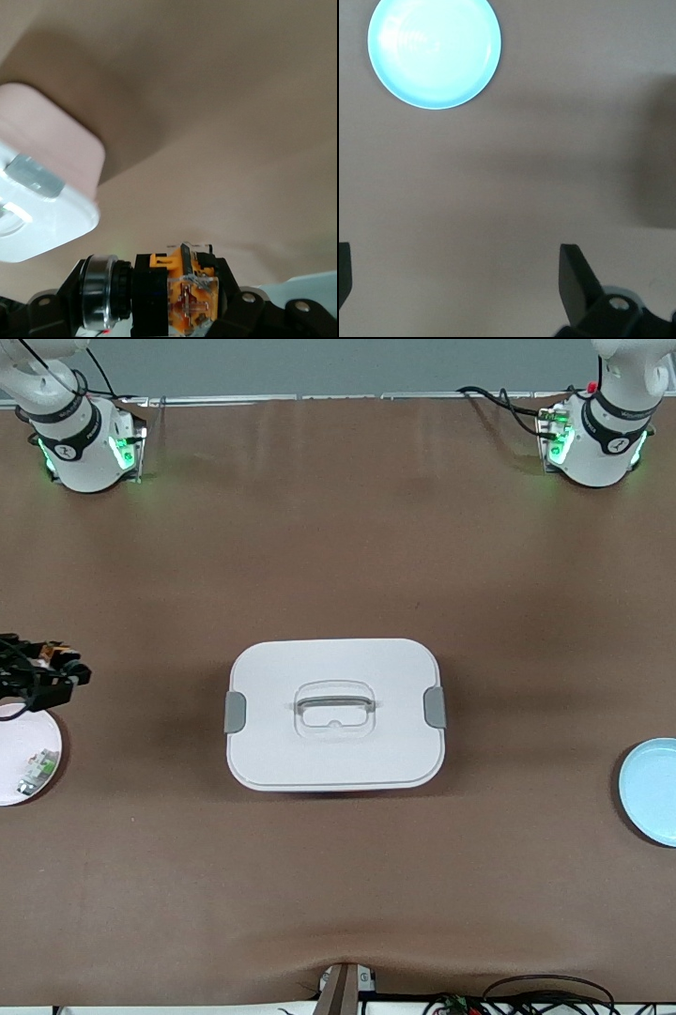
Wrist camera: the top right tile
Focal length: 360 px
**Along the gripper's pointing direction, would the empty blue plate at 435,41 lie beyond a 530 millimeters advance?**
No.

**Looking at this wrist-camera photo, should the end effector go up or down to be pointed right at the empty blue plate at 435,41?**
up

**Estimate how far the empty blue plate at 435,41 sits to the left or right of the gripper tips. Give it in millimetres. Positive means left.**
+50

